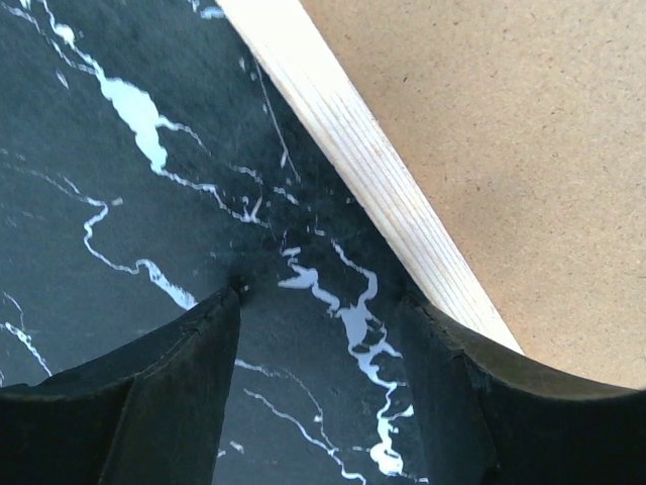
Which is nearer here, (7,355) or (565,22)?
(565,22)

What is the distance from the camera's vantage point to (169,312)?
6.00 inches

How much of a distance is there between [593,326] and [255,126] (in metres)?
0.137

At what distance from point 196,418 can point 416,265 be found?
81mm

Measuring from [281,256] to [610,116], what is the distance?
0.107m

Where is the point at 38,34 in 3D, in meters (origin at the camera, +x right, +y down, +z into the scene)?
(-0.076, -0.055, 0.116)

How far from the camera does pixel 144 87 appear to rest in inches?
4.79

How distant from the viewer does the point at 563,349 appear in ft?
0.527

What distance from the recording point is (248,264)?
145mm

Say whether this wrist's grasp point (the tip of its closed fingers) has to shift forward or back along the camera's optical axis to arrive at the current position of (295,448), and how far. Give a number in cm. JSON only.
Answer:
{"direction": "forward", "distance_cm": 3.2}

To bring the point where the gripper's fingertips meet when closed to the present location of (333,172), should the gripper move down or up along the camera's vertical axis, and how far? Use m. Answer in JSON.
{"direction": "up", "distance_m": 0.040}

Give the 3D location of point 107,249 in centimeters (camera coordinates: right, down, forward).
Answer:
(-7.0, 0.2, 14.2)

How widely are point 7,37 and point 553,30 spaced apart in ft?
0.479

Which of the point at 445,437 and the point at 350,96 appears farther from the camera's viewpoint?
the point at 350,96

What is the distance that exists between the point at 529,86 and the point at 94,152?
12.7cm

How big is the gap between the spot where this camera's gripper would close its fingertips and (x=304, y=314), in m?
0.009

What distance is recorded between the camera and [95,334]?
0.512 feet

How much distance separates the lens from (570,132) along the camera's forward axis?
12.7 cm

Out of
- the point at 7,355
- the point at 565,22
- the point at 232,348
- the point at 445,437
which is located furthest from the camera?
the point at 7,355

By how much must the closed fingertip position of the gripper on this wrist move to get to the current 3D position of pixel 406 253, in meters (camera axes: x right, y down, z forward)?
(0.029, -0.016, -0.008)

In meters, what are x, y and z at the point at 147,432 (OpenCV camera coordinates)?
(-0.029, 0.032, 0.073)

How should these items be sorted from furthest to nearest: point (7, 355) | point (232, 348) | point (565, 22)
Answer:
point (7, 355)
point (232, 348)
point (565, 22)

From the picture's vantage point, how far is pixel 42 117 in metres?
0.125

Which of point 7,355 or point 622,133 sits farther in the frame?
point 7,355

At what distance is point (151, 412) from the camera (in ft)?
0.245

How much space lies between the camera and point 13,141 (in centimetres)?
12.7

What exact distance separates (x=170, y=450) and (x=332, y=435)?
0.357ft
